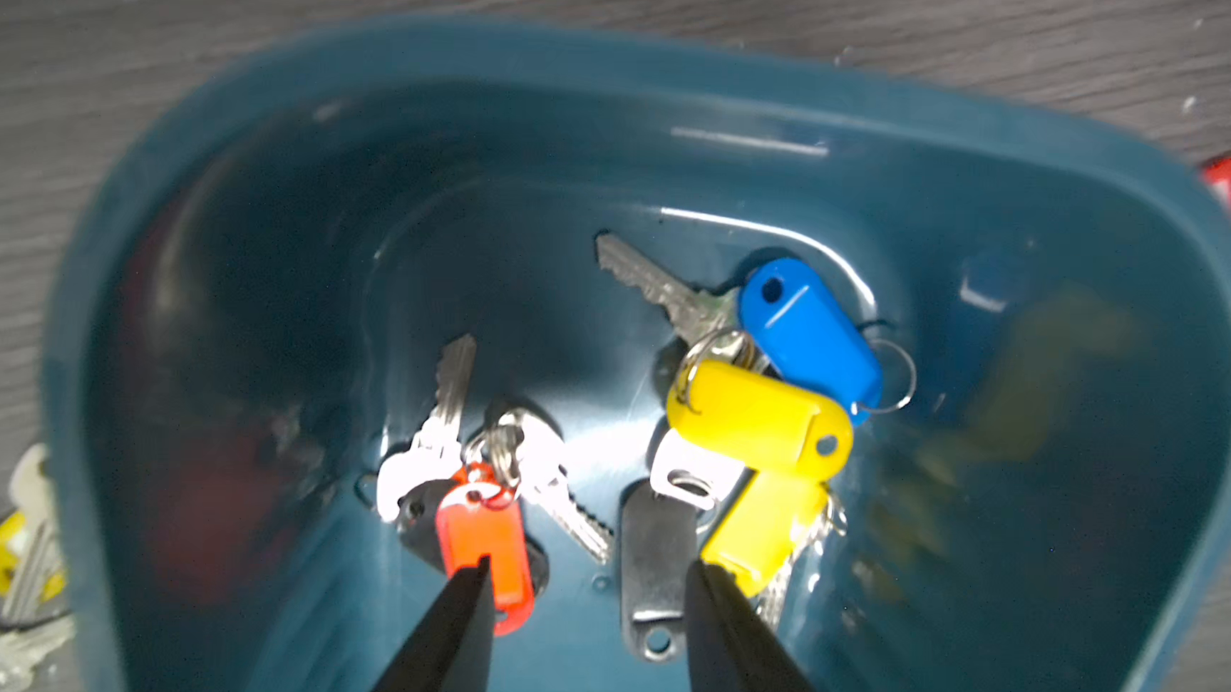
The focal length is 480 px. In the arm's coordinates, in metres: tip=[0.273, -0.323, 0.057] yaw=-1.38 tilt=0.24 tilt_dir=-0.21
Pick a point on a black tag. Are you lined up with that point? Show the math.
Black tag: at (654, 564)
Spot straight below the gripper: (565, 488)
Gap right in the image: about 0.025 m
Gap up in the image: about -0.023 m
Image right, in the arm's axes = (cos(yaw), sin(yaw)) = (cos(-1.38), sin(-1.38)) = (0.190, -0.982)
Image up, in the arm's axes = (-sin(yaw), cos(yaw)) = (0.982, 0.190)
Move = gap right * image right + gap up * image up = 0.025 * (0.190, -0.982) + (-0.023) * (0.982, 0.190) = (-0.018, -0.029) m
New position = tip + move = (0.273, -0.323) + (-0.018, -0.029) = (0.255, -0.352) m
Length of the move = sqrt((-0.018)^2 + (-0.029)^2) = 0.034 m
Lined up (within 0.02 m)? 0.034 >= 0.02, so no
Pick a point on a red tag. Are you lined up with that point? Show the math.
Red tag: at (487, 536)
Spot straight below the gripper: (565, 488)
Gap right in the image: about -0.021 m
Gap up in the image: about -0.009 m
Image right, in the arm's axes = (cos(yaw), sin(yaw)) = (cos(-1.38), sin(-1.38)) = (0.190, -0.982)
Image up, in the arm's axes = (-sin(yaw), cos(yaw)) = (0.982, 0.190)
Move = gap right * image right + gap up * image up = -0.021 * (0.190, -0.982) + (-0.009) * (0.982, 0.190) = (-0.013, 0.019) m
New position = tip + move = (0.273, -0.323) + (-0.013, 0.019) = (0.260, -0.304) m
Length of the move = sqrt((-0.013)^2 + 0.019^2) = 0.023 m
Lined up (within 0.02 m)? 0.023 >= 0.02, so no
